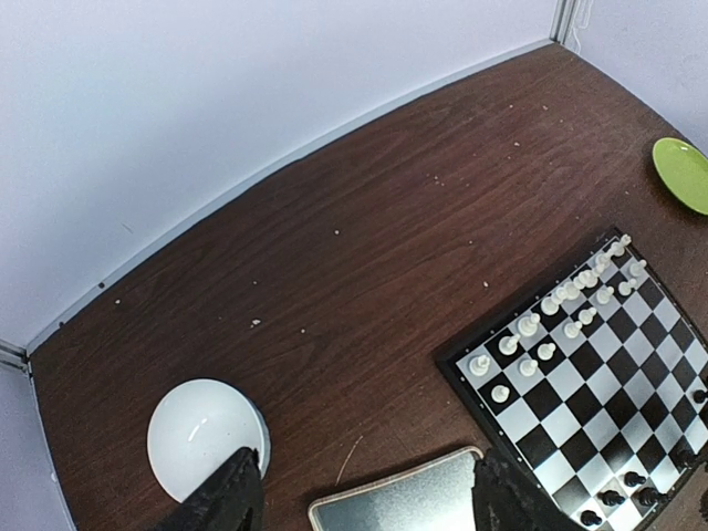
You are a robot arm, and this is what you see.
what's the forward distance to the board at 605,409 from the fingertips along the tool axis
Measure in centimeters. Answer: 15.6
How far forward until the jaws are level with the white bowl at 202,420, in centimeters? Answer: 17.1
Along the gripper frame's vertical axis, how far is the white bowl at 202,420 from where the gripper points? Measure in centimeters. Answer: 17.5 down
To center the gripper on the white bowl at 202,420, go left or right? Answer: left
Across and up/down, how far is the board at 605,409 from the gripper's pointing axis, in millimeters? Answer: 235 to the right, then 156 down
